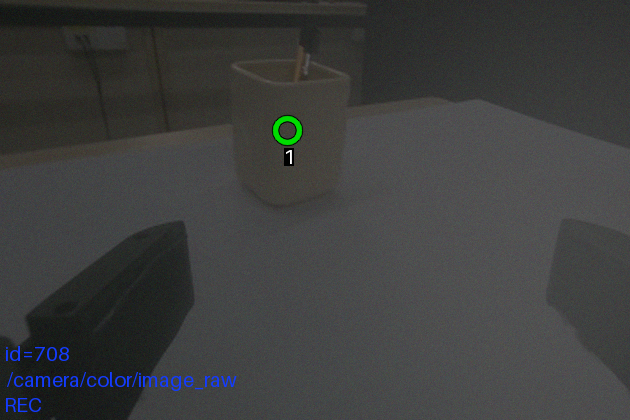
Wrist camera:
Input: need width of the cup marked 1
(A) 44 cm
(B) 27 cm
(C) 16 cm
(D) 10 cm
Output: (D) 10 cm
